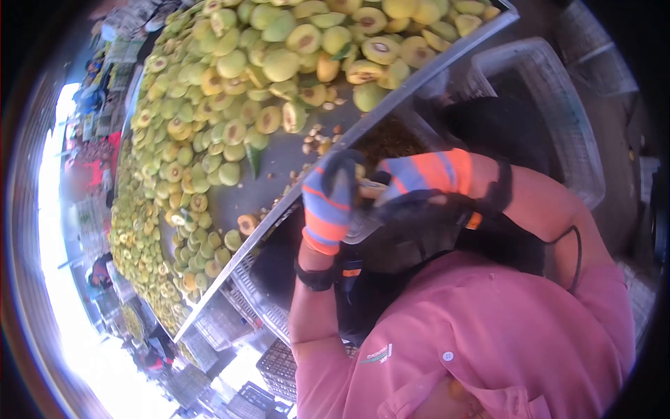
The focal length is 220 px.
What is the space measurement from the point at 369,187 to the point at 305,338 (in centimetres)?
27.7

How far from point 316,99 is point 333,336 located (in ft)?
1.433

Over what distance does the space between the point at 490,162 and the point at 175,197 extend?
2.513 ft

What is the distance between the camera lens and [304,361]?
29.5 centimetres

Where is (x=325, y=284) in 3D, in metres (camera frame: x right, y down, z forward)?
(-0.023, 0.095, 0.318)

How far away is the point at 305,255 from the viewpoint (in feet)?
1.013

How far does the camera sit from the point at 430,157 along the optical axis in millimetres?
232

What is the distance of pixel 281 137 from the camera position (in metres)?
0.424

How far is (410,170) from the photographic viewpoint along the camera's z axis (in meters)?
0.232

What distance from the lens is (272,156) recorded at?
0.437 meters

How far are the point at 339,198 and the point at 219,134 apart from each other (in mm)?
373

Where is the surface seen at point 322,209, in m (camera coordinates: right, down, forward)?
(-0.022, -0.015, 0.260)

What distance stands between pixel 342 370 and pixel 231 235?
16.50 inches

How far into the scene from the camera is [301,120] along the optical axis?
35.9 centimetres

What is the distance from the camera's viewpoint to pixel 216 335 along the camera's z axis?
3.981 ft

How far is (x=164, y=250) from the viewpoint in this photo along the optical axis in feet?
2.671

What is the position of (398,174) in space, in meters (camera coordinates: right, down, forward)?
(0.068, -0.056, 0.241)

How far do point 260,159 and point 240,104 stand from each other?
141 millimetres
